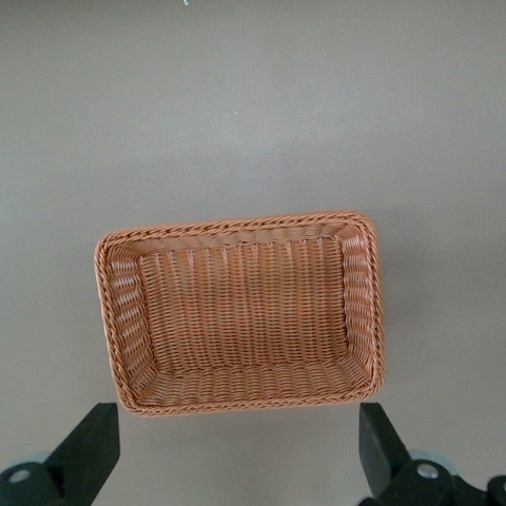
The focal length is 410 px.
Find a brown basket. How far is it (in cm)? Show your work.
Location: (254, 313)
Endpoints: (105, 325), (379, 304)
Size in pixels = sqrt((379 - 105)**2 + (325 - 304)**2) = 275 px
True size ~ 34.2 cm
Depth = focal length * true size / size in pixels = 410 * 34.2 / 275 = 51.0 cm
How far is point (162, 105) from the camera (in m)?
0.527
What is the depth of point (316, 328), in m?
0.564
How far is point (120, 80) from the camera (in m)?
0.523
